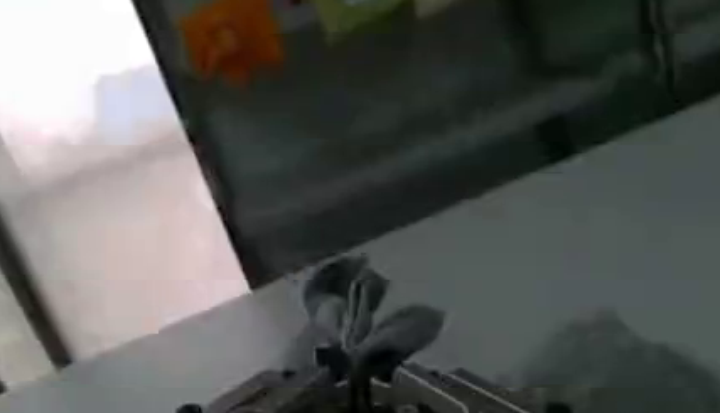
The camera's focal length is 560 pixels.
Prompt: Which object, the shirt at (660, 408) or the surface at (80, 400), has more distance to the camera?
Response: That's the surface at (80, 400).

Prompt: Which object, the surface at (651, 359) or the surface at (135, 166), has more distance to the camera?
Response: That's the surface at (135, 166).

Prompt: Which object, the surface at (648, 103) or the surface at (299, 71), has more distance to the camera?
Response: That's the surface at (299, 71).

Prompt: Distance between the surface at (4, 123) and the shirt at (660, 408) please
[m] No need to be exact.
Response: My estimate is 1.7 m.

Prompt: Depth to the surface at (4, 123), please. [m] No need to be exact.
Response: 1.5 m, roughly.

